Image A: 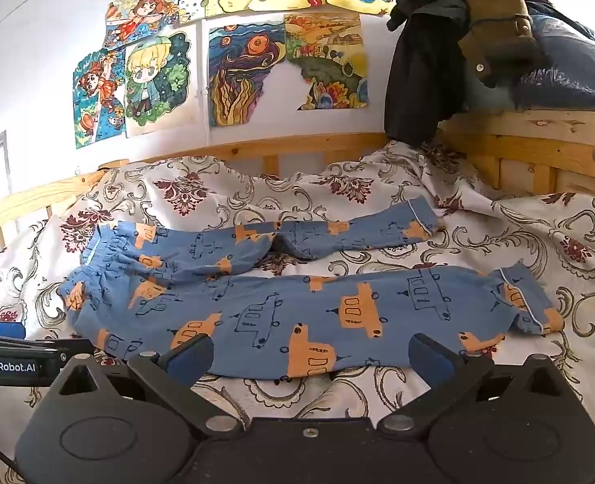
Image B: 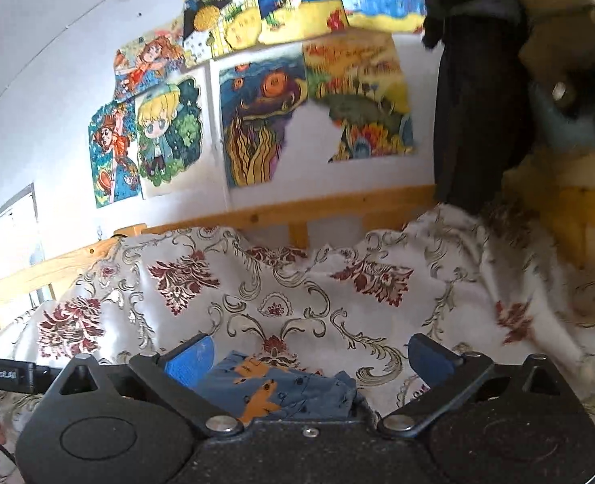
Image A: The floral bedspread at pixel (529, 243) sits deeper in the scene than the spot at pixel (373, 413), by 11.9 centimetres.
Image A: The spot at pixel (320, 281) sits 37.9 centimetres from the camera.
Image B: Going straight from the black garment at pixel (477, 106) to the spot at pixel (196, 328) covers 59.9 centimetres.
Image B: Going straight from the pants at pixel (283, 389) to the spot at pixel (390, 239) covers 41.0 centimetres.
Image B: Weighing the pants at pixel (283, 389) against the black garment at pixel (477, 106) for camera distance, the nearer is the pants.
